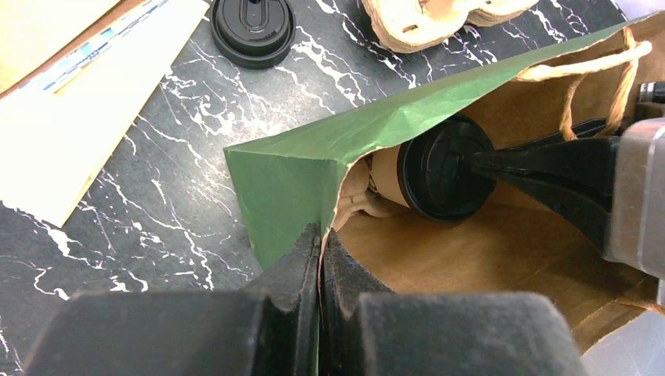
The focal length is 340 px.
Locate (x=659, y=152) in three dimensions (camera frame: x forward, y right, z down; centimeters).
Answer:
(8.4, 8.4, -1.0)

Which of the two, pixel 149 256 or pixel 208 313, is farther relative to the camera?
pixel 149 256

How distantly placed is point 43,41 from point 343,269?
0.35 meters

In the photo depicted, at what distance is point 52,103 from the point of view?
31.5cm

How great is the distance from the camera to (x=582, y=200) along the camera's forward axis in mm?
156

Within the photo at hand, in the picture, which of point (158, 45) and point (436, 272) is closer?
point (436, 272)

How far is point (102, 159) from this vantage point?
0.33 meters

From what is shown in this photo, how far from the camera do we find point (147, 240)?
339mm

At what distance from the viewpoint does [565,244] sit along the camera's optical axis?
0.681 ft

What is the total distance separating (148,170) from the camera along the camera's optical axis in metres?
0.34

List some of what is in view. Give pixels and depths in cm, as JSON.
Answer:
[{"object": "loose black lid", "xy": [252, 27], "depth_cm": 34.1}]

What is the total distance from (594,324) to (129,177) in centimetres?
37.7

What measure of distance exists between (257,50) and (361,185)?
0.17m

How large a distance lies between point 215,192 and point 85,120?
0.454 ft

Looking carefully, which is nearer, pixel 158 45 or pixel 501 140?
pixel 501 140

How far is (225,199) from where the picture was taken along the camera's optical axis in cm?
35.7

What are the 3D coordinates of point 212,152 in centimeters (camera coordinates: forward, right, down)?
(35.6, -11.9, -4.1)

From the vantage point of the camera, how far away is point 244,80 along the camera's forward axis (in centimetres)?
36.6
